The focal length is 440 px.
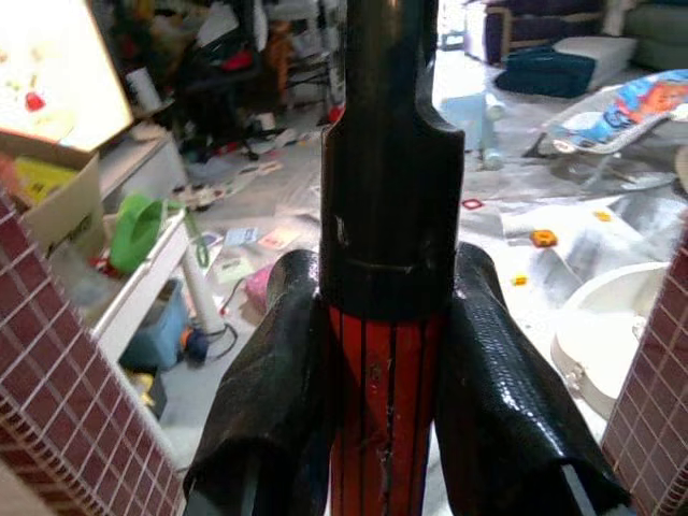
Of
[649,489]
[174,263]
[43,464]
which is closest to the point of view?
[43,464]

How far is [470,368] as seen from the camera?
0.06 metres

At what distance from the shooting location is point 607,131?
1.66m

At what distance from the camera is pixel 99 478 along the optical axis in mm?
640

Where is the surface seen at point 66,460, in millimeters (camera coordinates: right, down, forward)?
(-374, 269, 583)

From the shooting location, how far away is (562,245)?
4.462 ft

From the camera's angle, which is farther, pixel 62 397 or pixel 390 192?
pixel 62 397

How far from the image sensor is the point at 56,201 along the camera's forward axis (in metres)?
0.91

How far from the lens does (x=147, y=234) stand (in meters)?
1.00

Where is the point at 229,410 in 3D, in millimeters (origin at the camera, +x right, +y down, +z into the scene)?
(-16, 20, 59)

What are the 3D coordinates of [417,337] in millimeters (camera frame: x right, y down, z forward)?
(11, 13, 70)

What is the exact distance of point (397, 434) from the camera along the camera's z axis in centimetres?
7.8

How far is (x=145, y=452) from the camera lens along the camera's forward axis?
76.6cm

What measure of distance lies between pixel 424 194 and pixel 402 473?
5.4cm

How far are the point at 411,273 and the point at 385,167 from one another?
0.02 meters

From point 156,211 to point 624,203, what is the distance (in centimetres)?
147.9

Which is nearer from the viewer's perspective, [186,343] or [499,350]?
[499,350]

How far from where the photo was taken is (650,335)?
25.44 inches

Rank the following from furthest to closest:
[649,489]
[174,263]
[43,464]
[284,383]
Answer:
[174,263] → [649,489] → [43,464] → [284,383]

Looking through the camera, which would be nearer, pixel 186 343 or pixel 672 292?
pixel 672 292

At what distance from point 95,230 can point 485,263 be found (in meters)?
1.18

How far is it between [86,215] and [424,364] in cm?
114.0

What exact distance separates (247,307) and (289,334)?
130.5 cm
